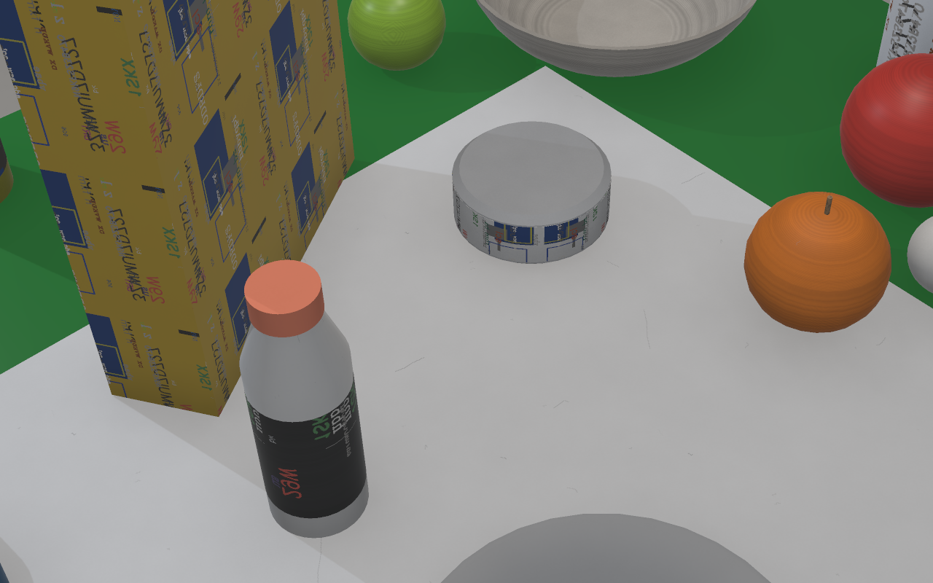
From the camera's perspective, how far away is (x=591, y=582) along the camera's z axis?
1.970 ft

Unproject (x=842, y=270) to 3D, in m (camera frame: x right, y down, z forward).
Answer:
(0.177, -0.010, 0.663)

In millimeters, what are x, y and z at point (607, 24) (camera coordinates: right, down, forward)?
(89, -169, 896)

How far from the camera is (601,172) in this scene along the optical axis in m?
0.747

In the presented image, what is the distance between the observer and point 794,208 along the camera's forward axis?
682mm

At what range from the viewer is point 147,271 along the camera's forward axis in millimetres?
618

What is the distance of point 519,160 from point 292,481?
0.783 feet

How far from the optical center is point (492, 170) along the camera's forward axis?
75.0 cm

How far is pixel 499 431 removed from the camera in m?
0.670

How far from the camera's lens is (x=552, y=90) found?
856mm

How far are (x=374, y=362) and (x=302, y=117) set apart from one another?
13.0 centimetres

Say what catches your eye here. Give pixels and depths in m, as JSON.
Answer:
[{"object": "can", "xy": [531, 192], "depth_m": 0.737}]

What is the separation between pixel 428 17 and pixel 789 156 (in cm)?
22.7

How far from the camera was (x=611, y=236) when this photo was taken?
2.503ft

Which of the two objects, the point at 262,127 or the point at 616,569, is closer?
the point at 616,569

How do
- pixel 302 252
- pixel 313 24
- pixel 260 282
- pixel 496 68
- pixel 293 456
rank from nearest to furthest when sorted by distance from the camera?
pixel 260 282
pixel 293 456
pixel 313 24
pixel 302 252
pixel 496 68

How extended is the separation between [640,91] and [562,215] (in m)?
0.160

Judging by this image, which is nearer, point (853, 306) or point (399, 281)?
point (853, 306)
